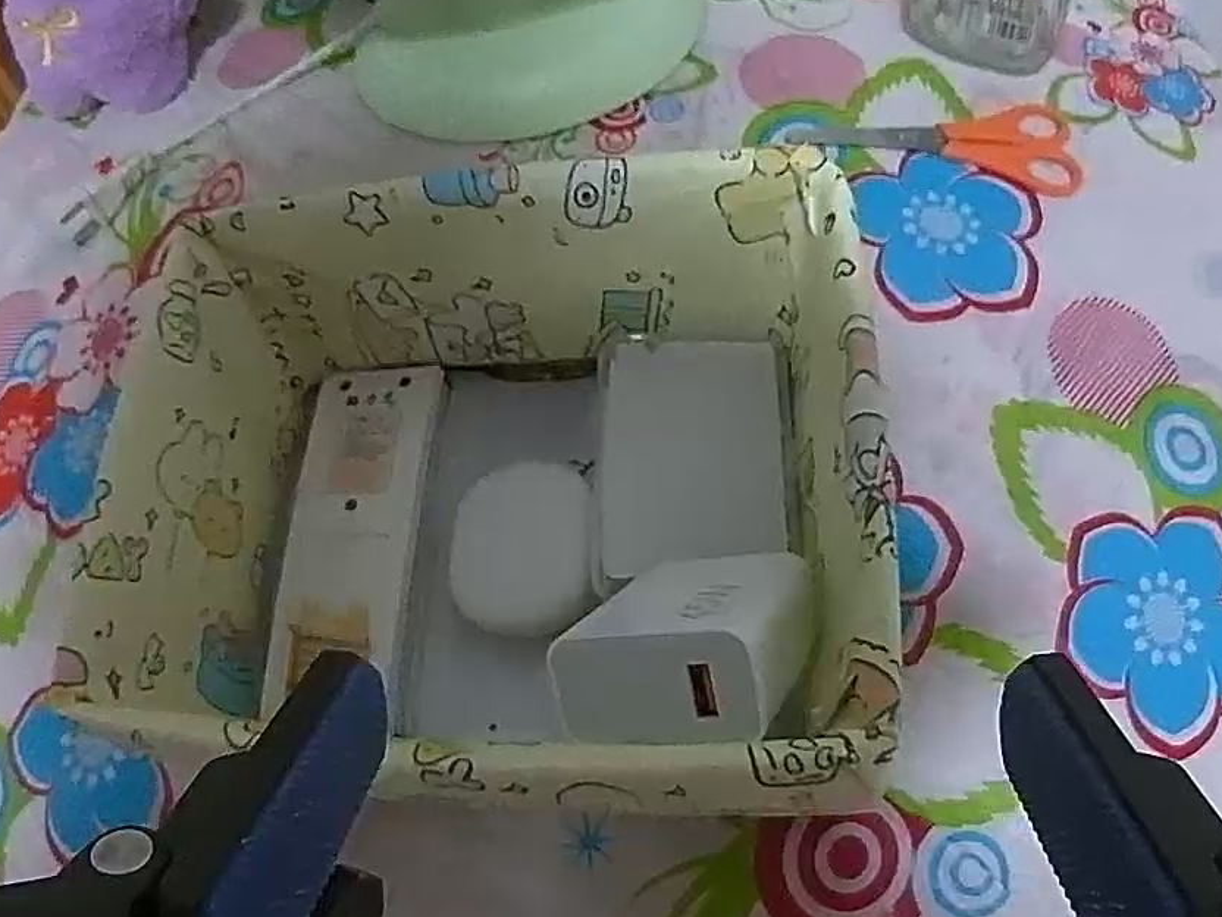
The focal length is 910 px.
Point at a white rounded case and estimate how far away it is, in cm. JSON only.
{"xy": [526, 544], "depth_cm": 26.7}
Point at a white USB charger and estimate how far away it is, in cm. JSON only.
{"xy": [685, 647], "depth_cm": 18.2}
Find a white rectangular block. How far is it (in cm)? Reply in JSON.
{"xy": [695, 434], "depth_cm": 26.7}
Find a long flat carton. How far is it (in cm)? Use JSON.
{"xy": [354, 522], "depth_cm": 26.9}
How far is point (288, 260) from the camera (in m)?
0.254
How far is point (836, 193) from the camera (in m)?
0.229
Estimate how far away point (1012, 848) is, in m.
0.239
